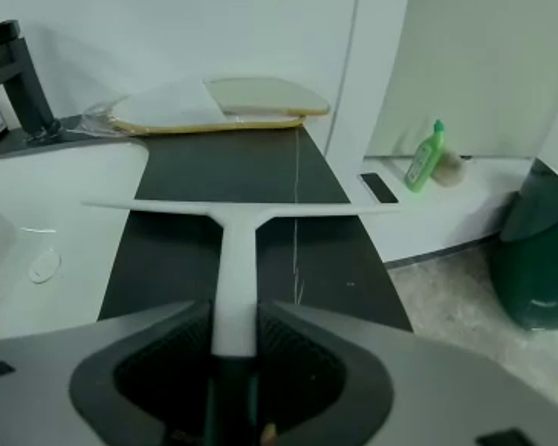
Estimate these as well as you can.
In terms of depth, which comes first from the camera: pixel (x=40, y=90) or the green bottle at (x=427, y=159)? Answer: Going with pixel (x=40, y=90).
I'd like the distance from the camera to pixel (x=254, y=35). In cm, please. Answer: Around 26.5 cm.
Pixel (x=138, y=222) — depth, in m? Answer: It's 0.160 m away.
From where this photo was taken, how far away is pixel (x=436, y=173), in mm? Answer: The camera is 820 mm from pixel (x=436, y=173).
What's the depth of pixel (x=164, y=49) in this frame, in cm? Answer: The camera is 24.4 cm from pixel (x=164, y=49).
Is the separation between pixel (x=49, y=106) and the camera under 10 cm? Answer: no
